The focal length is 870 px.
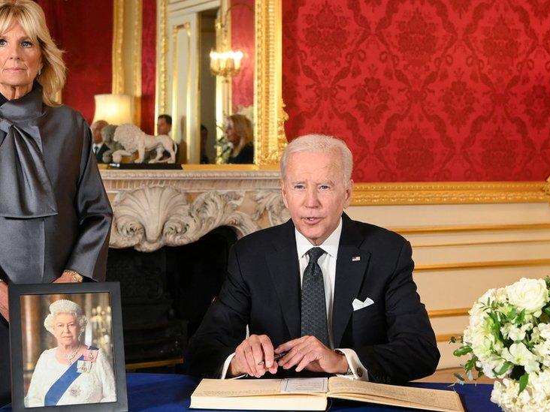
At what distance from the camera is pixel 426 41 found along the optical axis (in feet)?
17.4

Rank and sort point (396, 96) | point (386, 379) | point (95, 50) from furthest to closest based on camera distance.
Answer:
point (396, 96)
point (95, 50)
point (386, 379)

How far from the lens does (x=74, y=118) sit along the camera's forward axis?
8.46ft

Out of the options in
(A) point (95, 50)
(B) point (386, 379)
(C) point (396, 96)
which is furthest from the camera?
(C) point (396, 96)

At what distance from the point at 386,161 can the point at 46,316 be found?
3.70 m

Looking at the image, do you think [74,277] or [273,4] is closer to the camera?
[74,277]

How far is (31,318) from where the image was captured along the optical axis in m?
1.74

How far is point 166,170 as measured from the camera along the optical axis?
439 centimetres

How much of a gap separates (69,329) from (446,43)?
408cm

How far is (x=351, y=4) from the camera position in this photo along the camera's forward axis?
5076 millimetres

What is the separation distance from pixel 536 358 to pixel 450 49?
3.97 meters

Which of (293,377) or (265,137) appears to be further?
(265,137)

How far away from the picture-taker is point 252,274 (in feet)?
8.21

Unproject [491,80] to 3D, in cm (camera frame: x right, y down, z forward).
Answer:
(136, -79, 550)

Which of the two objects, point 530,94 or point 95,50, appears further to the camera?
point 530,94

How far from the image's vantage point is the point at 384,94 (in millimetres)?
5188

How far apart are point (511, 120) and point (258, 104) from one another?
70.7 inches

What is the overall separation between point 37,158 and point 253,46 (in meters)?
2.49

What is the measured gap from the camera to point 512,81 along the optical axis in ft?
18.3

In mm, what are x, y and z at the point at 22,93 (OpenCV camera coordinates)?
(-735, -328, 2507)

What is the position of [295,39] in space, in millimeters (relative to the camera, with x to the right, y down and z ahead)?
(117, -943, 4924)

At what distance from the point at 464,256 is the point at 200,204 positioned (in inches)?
73.6

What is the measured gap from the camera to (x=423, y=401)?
73.6 inches
